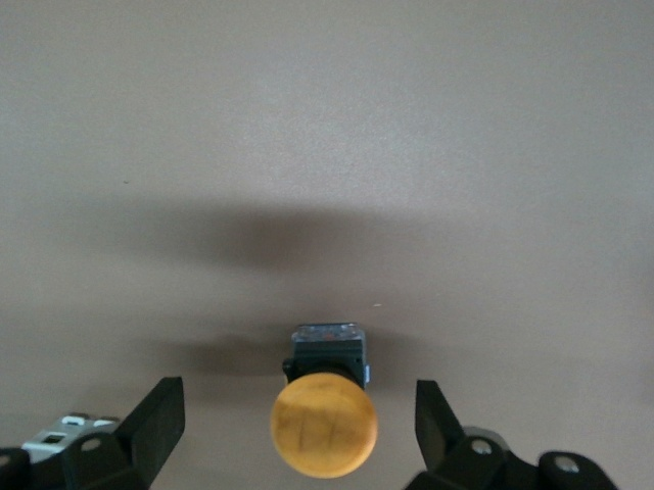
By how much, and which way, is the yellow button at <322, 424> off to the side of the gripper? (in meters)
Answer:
right: 0.008
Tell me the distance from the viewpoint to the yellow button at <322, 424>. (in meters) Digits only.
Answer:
0.138
